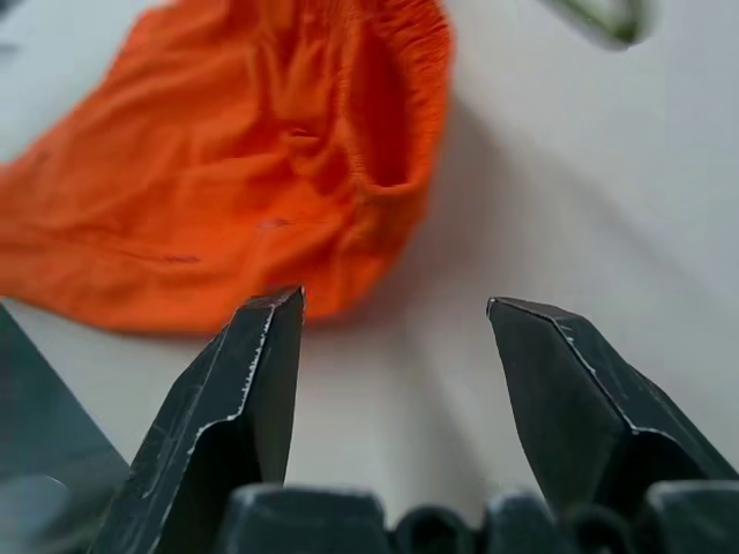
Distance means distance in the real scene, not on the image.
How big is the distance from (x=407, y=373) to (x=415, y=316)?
2.0 cm

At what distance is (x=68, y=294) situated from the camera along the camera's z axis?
21.5 centimetres

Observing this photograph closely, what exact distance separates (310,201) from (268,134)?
5.3cm

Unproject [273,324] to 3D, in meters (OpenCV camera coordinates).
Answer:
(-0.014, 0.008, 0.072)

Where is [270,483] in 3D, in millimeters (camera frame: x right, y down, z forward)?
(-13, 30, 65)

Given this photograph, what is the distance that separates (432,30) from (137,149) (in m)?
0.179

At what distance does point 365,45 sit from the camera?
155mm

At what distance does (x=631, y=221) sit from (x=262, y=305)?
0.133 meters

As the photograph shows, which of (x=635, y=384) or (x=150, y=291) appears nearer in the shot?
(x=635, y=384)

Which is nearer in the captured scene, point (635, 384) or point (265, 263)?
point (635, 384)

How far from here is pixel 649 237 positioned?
148 millimetres

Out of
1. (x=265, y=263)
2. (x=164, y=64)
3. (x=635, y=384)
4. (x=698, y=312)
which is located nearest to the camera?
(x=635, y=384)

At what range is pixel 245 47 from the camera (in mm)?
251

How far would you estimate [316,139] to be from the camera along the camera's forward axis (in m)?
0.203

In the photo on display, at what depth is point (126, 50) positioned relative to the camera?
0.930 ft

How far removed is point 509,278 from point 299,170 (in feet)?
0.339

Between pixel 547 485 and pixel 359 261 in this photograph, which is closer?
pixel 547 485

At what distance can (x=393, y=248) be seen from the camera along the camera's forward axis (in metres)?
0.154

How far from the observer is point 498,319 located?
0.331 ft

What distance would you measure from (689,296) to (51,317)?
10.78 inches

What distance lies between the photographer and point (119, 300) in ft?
0.673

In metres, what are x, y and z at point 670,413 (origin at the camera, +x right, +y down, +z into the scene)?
(0.041, 0.019, 0.060)

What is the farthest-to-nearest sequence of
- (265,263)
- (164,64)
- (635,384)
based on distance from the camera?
(164,64)
(265,263)
(635,384)
